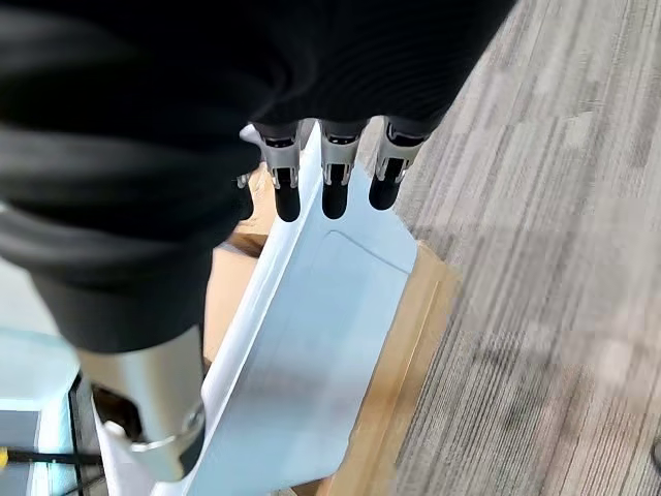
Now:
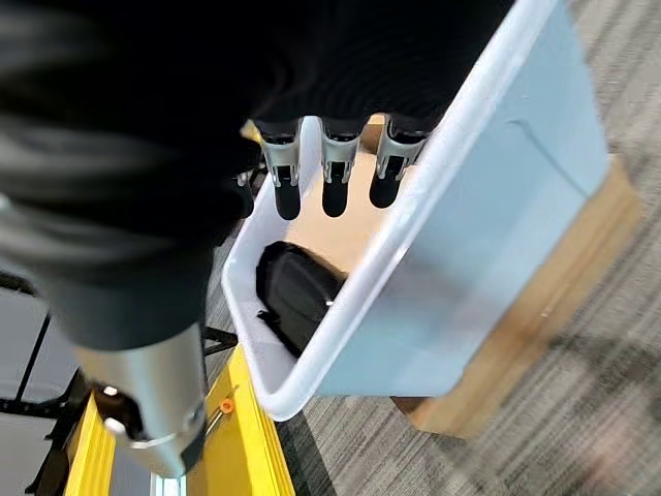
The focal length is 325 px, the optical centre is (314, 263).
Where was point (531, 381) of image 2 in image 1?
[413, 435]
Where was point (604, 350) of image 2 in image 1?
[459, 394]
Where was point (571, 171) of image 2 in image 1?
[390, 257]
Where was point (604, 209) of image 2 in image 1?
[426, 279]
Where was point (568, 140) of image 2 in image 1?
[380, 236]
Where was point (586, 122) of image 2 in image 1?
[390, 222]
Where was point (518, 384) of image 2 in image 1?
[405, 441]
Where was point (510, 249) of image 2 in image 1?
[359, 325]
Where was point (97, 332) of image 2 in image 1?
on the gripper
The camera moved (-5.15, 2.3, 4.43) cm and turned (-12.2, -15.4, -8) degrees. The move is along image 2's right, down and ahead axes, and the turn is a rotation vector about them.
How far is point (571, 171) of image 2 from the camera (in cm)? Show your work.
Match in image 1: (390, 257)
Lens distortion: small
Corrected for the turn = (390, 257) rotated by (12.2, 15.4, 8) degrees = (500, 201)
Shift in x = 500 - 571 = -71 px
Pixels from centre = 500 - 314 = 186 px
Depth = (focal length * move right - pixels from centre * move ahead) / shift = (325 * (-5.15) - 186 * 4.43) / (-71) = (-1673.75 - 823.98) / (-71) = -2497.73 / (-71) = 35.2 cm
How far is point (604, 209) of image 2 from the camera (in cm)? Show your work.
Match in image 1: (426, 279)
Lens distortion: small
Corrected for the turn = (426, 279) rotated by (12.2, 15.4, 8) degrees = (539, 231)
Shift in x = 539 - 604 = -65 px
Pixels from centre = 539 - 314 = 225 px
Depth = (focal length * move right - pixels from centre * move ahead) / shift = (325 * (-5.15) - 225 * 4.43) / (-65) = (-1673.75 - 996.75) / (-65) = -2670.5 / (-65) = 41.1 cm
